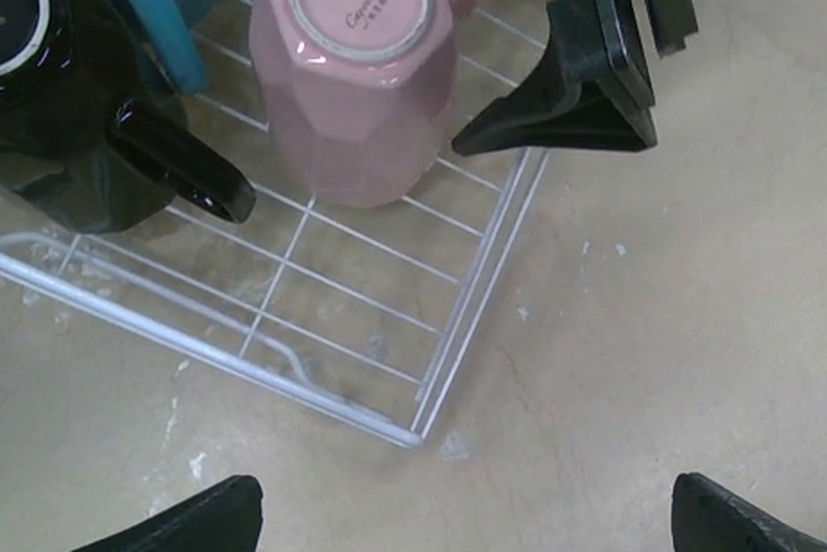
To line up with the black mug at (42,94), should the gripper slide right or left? left
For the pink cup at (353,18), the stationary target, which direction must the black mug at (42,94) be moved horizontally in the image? right
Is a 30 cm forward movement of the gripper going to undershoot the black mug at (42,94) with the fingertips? no
